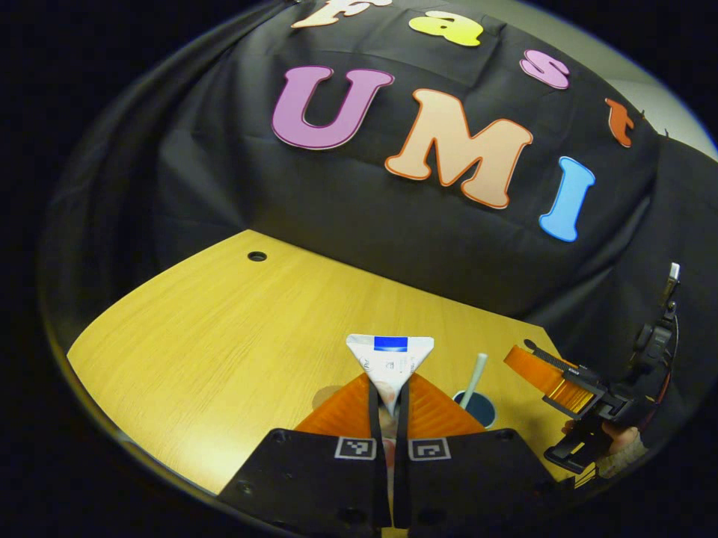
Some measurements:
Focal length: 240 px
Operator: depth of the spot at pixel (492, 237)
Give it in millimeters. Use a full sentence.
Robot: The spot at pixel (492, 237) has a depth from the camera of 633 millimeters.
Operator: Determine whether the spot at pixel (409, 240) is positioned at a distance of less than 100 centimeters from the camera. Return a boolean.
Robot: true
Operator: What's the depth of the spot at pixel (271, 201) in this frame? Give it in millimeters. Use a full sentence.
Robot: Seen from the camera, the spot at pixel (271, 201) lies at a depth of 696 millimeters.
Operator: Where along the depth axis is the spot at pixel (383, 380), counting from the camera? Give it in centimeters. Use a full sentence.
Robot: From the lens, the spot at pixel (383, 380) is about 11.6 centimeters away.
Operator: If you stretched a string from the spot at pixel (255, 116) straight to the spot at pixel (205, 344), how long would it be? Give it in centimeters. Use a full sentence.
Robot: Measured in 3D, the distance from the spot at pixel (255, 116) to the spot at pixel (205, 344) is 71.3 centimeters.
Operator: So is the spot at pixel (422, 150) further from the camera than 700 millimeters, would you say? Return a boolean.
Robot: false
